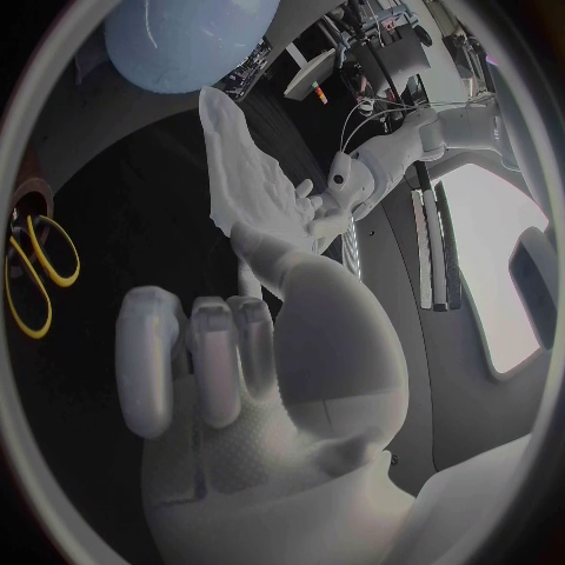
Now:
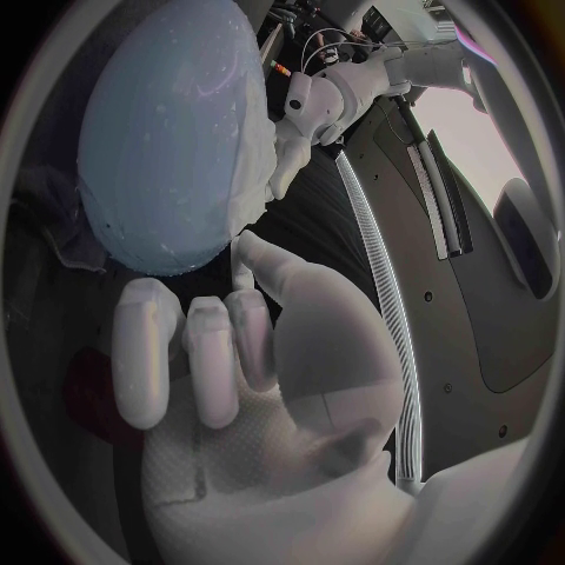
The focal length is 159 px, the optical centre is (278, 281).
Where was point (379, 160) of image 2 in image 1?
[380, 220]
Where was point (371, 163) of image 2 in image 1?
[372, 219]
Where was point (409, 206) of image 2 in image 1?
[396, 271]
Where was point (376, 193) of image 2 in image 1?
[368, 247]
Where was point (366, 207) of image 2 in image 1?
[355, 256]
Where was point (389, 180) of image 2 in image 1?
[383, 240]
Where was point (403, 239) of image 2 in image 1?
[381, 299]
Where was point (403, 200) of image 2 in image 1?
[391, 263]
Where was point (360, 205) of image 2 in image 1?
[350, 252]
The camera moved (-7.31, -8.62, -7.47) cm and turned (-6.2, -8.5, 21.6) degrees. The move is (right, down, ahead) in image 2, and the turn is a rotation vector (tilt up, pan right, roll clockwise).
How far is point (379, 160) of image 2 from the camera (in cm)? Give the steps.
Same point in image 1: (380, 220)
Lens distortion: too large to triangulate
Depth ≈ 156.7 cm
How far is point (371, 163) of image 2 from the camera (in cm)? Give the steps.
Same point in image 1: (372, 219)
Lens distortion: too large to triangulate
Depth ≈ 168.3 cm
